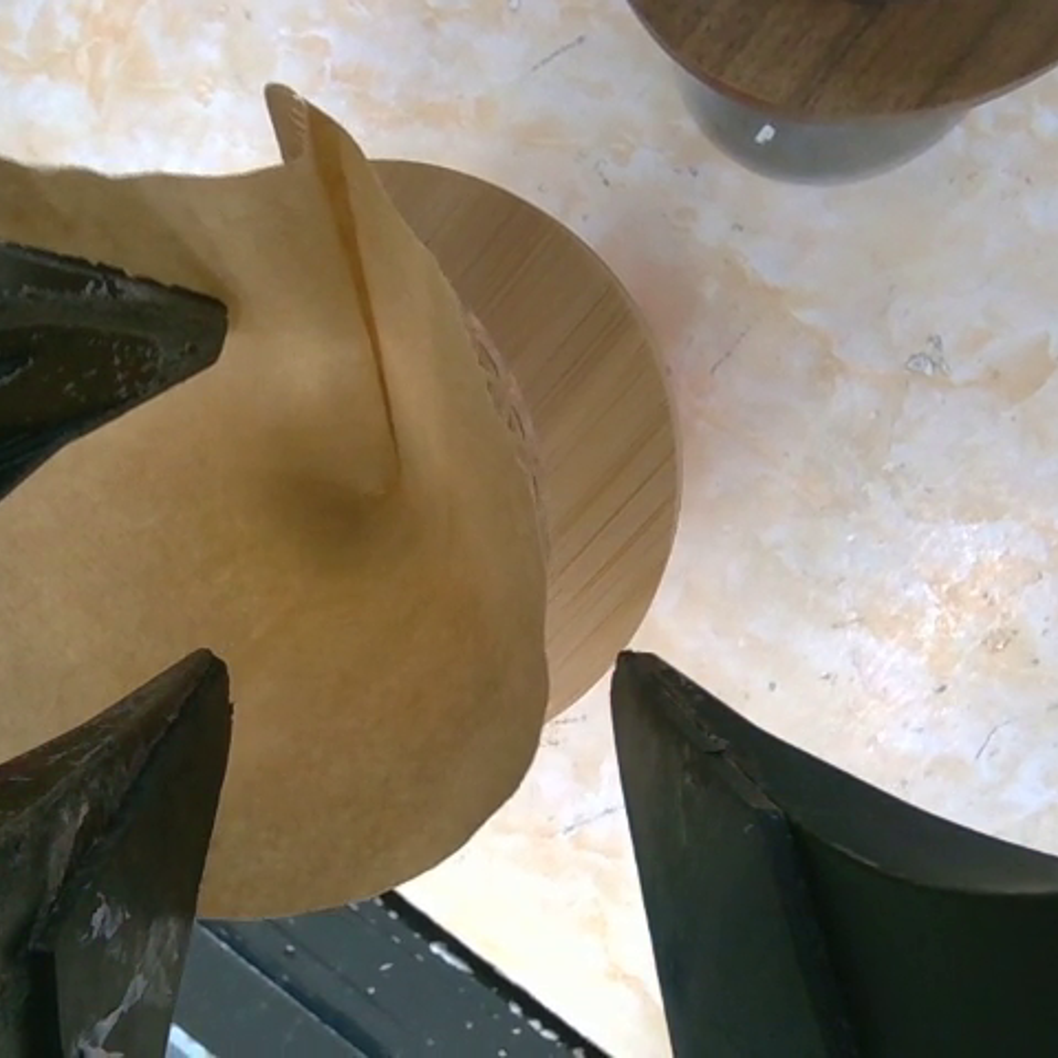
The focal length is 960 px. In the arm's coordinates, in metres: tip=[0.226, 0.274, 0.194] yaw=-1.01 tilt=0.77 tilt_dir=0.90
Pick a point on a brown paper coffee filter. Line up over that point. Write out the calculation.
Brown paper coffee filter: pixel (289, 523)
Going straight down, the gripper lands at: (424, 666)
Gap right in the image ≈ -0.032 m
Gap up in the image ≈ 0.018 m
Image right, in the arm's axes = (cos(yaw), sin(yaw)) = (cos(-1.01), sin(-1.01)) = (0.532, -0.847)
Image up, in the arm's axes = (-sin(yaw), cos(yaw)) = (0.847, 0.532)
Move = gap right · image right + gap up · image up = -0.032 · (0.532, -0.847) + 0.018 · (0.847, 0.532) = (-0.002, 0.037) m
Target = tip + move = (0.226, 0.274) + (-0.002, 0.037) = (0.224, 0.311) m
Distance to move = √((-0.002)² + 0.037²) = 0.037 m
Already lined up (within 0.02 m)? 0.037 ≥ 0.02, so no
